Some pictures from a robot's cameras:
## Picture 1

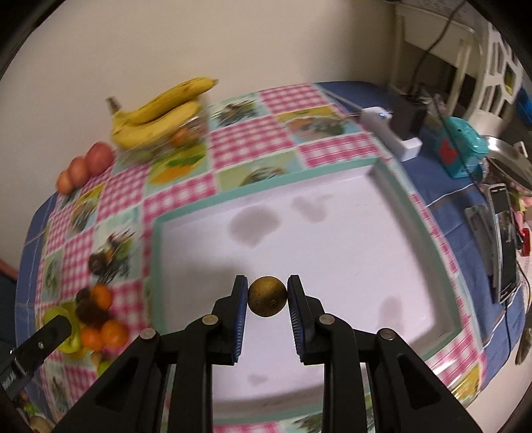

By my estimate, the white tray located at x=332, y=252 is 0.202 m from the camera.
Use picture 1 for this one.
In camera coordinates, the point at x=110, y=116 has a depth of 0.329 m.
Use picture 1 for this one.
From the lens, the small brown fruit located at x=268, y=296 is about 0.115 m away.
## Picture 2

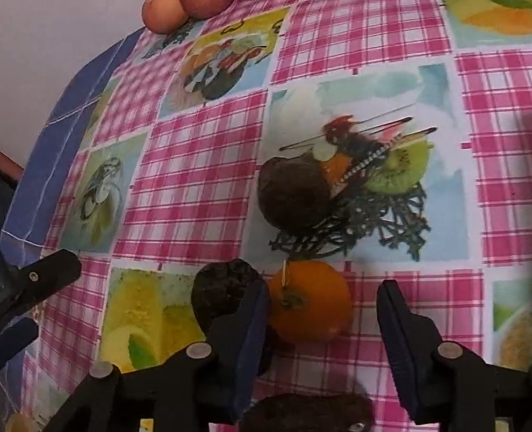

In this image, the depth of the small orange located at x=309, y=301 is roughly 0.119 m.
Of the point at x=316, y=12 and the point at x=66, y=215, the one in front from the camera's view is the point at x=316, y=12.
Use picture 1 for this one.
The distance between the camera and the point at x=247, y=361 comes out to 0.162 m.
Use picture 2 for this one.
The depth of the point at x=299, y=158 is 0.184 m.
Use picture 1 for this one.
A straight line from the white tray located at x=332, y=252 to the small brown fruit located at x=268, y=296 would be 0.112 m long.
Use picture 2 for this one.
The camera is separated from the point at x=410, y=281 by 0.129 m.
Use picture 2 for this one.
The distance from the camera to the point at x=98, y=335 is 0.218 m.
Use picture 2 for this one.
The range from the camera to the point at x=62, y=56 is 0.559 m.
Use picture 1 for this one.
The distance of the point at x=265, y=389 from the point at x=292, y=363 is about 0.037 m.
